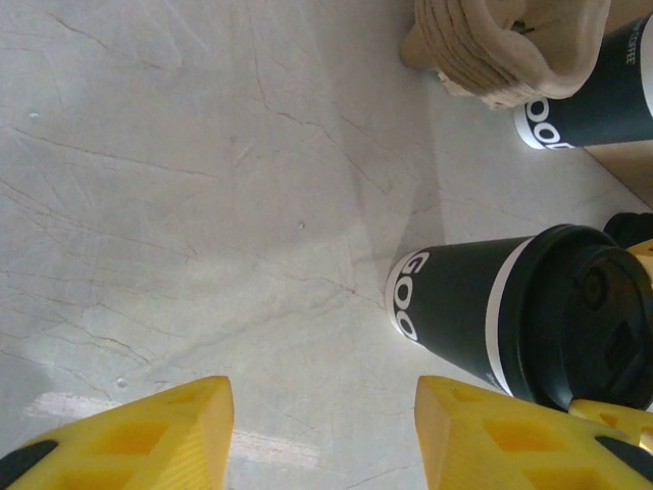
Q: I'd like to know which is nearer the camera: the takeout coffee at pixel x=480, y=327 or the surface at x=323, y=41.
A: takeout coffee at pixel x=480, y=327
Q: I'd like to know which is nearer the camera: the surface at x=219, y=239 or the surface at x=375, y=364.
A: surface at x=219, y=239
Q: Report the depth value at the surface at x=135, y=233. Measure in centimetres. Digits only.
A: 19.5
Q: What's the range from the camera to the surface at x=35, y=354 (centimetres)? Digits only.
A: 17.7
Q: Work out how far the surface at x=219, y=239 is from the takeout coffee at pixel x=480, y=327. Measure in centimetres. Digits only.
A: 13.5
